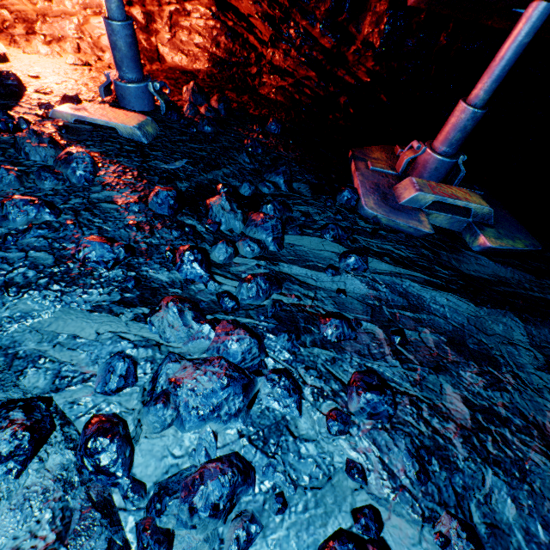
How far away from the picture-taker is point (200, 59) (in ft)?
14.4

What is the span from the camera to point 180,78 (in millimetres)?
4180

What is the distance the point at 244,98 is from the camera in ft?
13.3

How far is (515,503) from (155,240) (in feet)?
7.49

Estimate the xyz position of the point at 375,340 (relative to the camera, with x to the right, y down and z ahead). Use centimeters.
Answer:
(60, 39, 165)

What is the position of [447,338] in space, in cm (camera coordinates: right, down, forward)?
(111, 41, 177)

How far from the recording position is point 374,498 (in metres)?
1.11

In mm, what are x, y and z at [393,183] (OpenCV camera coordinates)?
(1276, -988, 2969)

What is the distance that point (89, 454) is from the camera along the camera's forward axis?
1010mm

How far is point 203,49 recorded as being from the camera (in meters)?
4.34

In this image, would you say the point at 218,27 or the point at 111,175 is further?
the point at 218,27

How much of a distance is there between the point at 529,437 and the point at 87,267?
8.24 ft

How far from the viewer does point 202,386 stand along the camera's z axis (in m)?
1.23

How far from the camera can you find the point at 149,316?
56.2 inches

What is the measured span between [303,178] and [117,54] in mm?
2081

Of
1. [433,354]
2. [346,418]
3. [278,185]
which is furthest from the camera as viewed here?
[278,185]

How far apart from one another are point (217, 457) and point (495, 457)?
1282mm

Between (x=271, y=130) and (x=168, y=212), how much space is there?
6.53ft

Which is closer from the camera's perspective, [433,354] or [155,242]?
[433,354]

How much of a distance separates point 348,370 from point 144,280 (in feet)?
4.13

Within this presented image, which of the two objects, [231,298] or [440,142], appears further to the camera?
[440,142]

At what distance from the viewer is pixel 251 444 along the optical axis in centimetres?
117

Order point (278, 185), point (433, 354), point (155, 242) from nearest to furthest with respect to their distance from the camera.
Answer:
point (433, 354) < point (155, 242) < point (278, 185)
